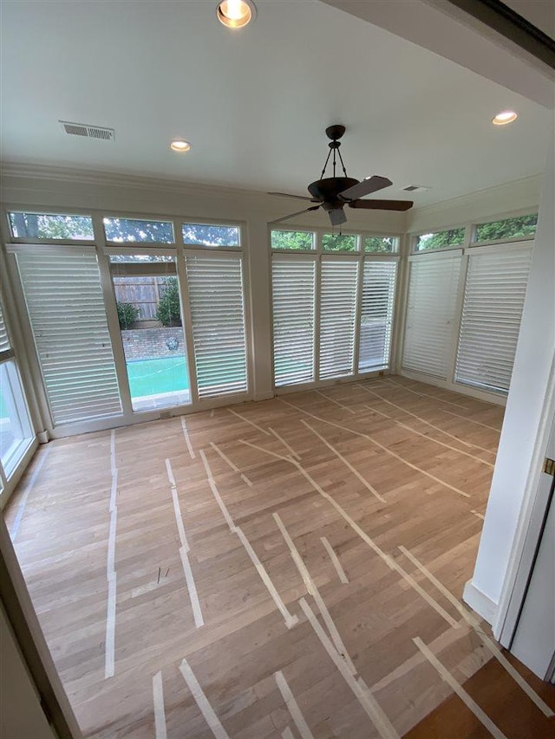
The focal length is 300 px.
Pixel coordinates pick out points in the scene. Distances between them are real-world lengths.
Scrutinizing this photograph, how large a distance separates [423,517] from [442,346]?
10.9ft

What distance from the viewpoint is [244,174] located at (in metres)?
3.20

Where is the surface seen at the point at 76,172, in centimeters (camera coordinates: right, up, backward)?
(-199, 196, -295)

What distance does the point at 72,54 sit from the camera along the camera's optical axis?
5.03 ft

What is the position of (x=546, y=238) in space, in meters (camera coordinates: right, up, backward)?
(1.02, 0.50, -1.12)

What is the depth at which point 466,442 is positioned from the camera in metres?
3.16

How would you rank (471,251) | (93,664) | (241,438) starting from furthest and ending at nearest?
(471,251) > (241,438) > (93,664)

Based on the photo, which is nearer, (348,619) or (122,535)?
(348,619)

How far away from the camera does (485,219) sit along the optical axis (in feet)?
13.0

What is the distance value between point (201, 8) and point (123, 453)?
3.33 m

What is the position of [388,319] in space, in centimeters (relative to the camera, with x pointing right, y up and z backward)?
(197, 90, -530)

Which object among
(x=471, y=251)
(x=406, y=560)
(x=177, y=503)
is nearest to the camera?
(x=406, y=560)

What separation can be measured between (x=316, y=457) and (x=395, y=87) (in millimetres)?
2879

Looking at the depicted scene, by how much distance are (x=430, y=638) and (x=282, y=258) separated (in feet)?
13.3

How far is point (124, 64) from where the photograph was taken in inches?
63.5

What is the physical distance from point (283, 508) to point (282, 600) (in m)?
0.70

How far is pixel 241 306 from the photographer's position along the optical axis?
4.09m

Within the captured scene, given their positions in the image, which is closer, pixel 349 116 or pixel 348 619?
pixel 348 619

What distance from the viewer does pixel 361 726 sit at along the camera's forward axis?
1.17 m

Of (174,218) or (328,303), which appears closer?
(174,218)

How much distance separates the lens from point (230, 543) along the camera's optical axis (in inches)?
78.9

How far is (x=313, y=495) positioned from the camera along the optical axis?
2.43 meters

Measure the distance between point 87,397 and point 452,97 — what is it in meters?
4.28
